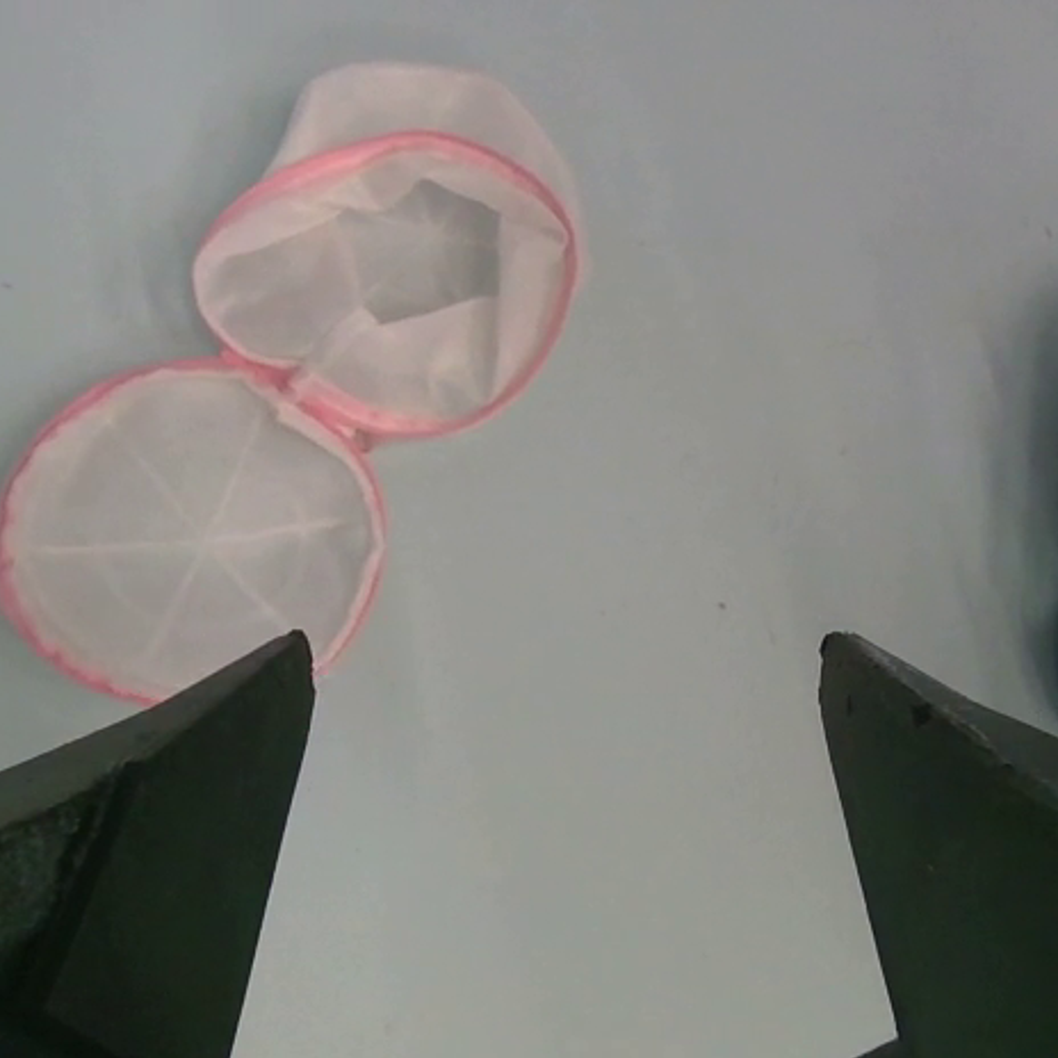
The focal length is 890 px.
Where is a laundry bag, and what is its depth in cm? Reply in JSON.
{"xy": [295, 411], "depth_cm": 42.3}
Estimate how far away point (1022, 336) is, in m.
0.62
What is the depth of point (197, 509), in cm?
39.8
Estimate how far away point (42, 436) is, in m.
0.38
